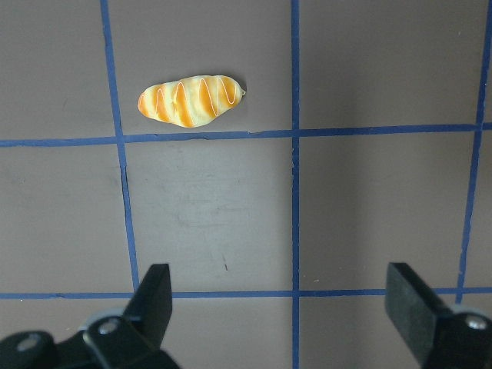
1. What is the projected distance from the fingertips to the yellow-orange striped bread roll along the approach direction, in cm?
Roughly 30.3 centimeters.
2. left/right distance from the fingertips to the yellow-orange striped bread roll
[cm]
Estimate: 9.7 centimeters left.
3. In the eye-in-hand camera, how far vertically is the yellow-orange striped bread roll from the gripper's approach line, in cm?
7.6 centimeters up in the tool frame.
